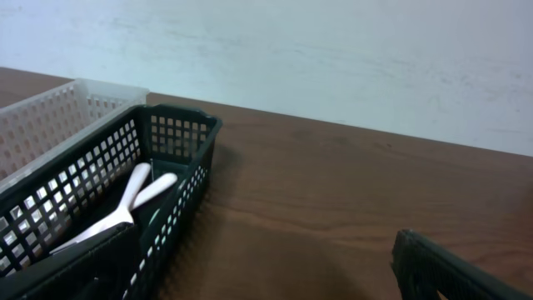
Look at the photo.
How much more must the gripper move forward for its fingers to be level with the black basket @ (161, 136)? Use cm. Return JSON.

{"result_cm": 28.7}

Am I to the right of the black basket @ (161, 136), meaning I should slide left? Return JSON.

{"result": true}

